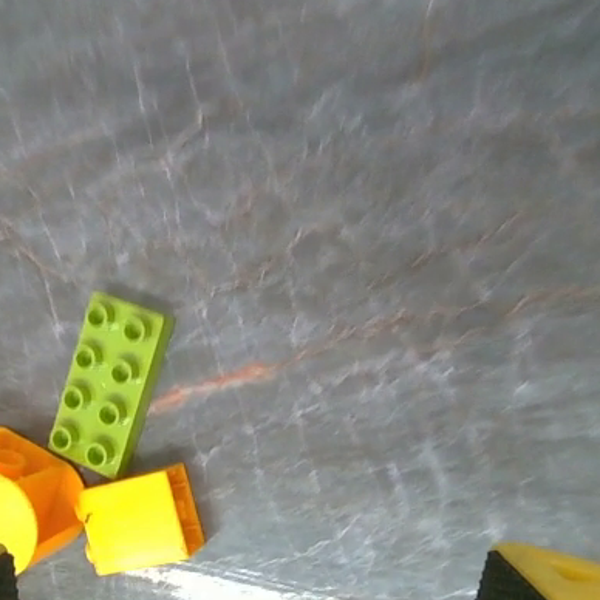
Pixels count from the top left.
Would you say my fingertips are to the left of the lime green eight-stud brick near x=109, y=385? Answer in JSON. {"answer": false}
In a straight line, is the small orange brick near x=141, y=518 more than 0.22 meters from where the gripper's fingertips are? Answer in JSON. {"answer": false}
To get to the lime green eight-stud brick near x=109, y=385, does the small orange brick near x=141, y=518 need to travel up or down in the frame? Answer in JSON. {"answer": "up"}
